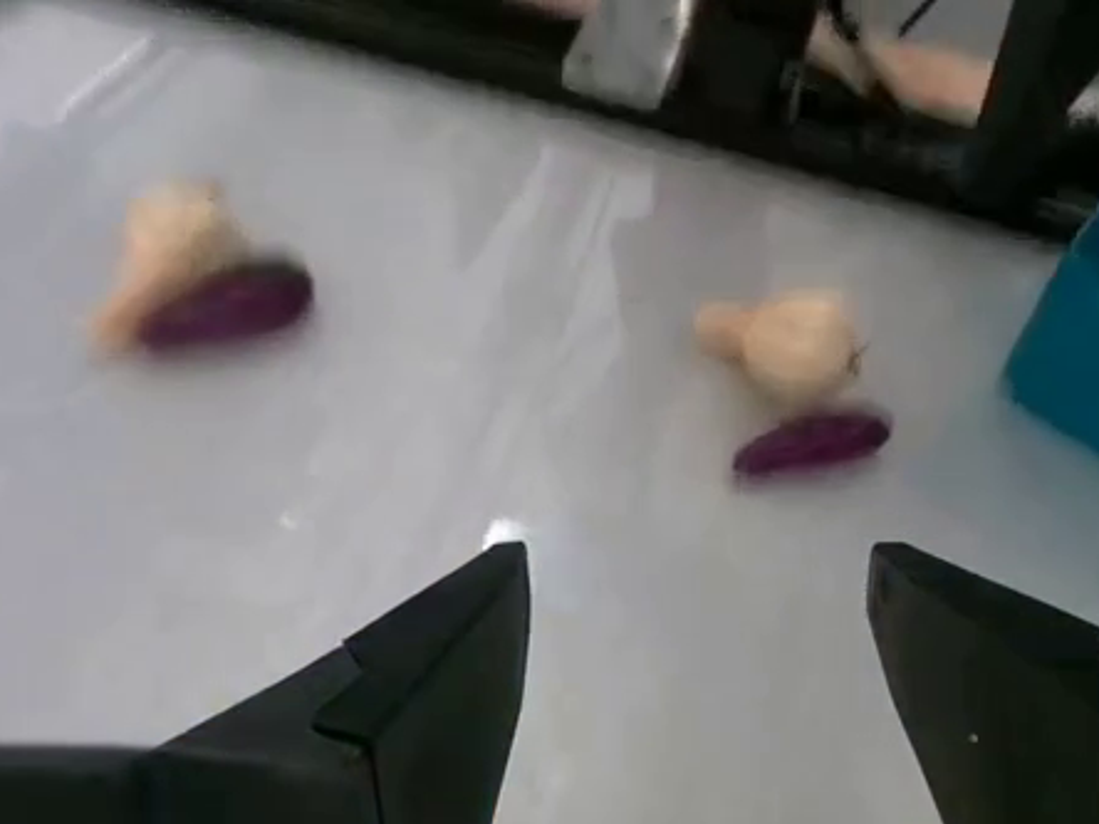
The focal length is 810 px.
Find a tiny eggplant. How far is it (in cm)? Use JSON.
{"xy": [832, 436], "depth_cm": 27.8}
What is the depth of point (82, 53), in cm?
36.7
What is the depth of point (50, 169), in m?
0.320
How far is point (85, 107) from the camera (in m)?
0.345
